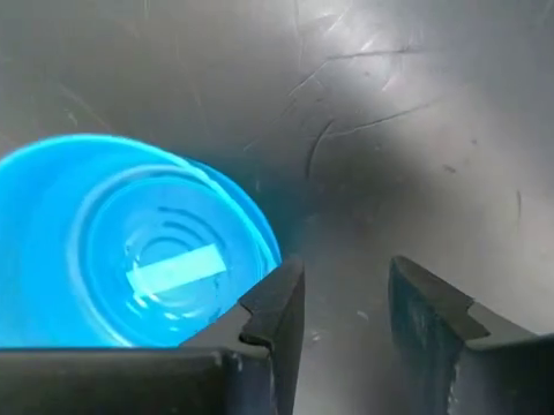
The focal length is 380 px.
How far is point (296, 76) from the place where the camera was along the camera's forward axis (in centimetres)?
13.8

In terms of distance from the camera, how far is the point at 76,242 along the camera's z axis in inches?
6.07

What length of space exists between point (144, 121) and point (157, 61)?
2.4cm

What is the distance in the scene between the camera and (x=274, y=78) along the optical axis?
13.9 cm

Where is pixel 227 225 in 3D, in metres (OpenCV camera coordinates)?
(-0.019, 0.007, 0.149)

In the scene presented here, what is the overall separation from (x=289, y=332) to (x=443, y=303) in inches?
1.25

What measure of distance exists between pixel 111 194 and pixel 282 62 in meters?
0.085

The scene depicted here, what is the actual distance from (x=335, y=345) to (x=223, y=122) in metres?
0.098

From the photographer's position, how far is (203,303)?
6.12 inches

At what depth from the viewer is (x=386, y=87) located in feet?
0.429

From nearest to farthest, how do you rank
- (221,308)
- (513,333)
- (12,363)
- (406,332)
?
(12,363), (513,333), (406,332), (221,308)

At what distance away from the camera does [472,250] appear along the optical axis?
13.1 cm

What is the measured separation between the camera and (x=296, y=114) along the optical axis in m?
0.139

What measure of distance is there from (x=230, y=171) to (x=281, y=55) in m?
0.047

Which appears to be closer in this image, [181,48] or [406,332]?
[406,332]

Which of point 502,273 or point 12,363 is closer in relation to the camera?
point 12,363

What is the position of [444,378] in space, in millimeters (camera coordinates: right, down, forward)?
(32, 33, 69)

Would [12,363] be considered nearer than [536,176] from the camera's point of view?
Yes

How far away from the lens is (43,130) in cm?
16.5

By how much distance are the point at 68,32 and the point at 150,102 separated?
4.5 cm

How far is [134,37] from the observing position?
0.150 m

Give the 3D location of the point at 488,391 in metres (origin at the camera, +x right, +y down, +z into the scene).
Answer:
(0.033, 0.029, 0.055)

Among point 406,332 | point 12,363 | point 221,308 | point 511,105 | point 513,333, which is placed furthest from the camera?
point 221,308
